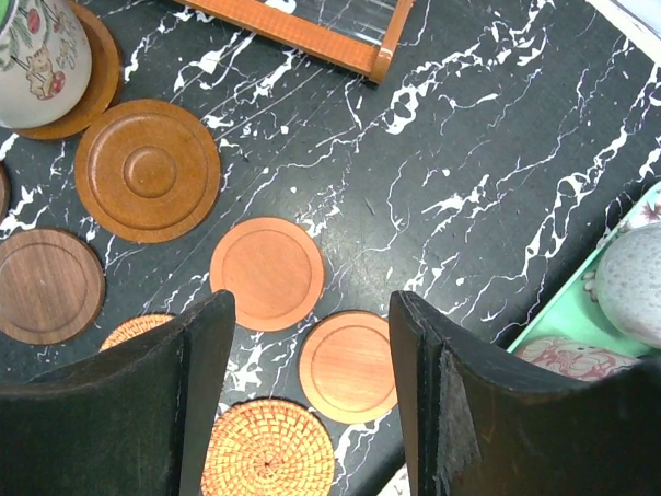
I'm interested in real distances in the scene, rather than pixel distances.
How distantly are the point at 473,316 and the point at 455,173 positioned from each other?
4.70 inches

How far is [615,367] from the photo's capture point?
0.836 ft

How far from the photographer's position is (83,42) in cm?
28.3

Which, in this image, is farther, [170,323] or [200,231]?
[200,231]

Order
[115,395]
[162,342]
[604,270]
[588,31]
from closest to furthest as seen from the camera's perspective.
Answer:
[115,395]
[162,342]
[604,270]
[588,31]

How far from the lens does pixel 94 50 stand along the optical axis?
325 mm

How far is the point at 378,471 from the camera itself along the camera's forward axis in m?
0.349

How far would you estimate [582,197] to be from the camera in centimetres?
36.1

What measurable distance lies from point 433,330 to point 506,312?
0.284 m

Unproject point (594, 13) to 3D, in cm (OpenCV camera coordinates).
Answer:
(22.7, -20.1, 36.3)

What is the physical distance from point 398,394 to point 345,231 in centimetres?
22.4

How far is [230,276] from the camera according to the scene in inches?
13.24

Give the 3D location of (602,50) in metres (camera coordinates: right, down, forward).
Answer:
(0.233, -0.169, 0.363)

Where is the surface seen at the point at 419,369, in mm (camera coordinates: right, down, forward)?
(21, 29, 103)

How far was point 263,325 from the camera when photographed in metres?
0.337

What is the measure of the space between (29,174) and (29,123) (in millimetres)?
62

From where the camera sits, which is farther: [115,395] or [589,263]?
[589,263]

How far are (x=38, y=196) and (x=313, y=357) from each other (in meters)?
0.248

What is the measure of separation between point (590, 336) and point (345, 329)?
20.7cm

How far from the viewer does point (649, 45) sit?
0.366 meters

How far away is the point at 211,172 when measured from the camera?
0.331 meters

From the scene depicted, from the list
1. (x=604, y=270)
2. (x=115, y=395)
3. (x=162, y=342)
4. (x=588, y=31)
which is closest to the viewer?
(x=115, y=395)
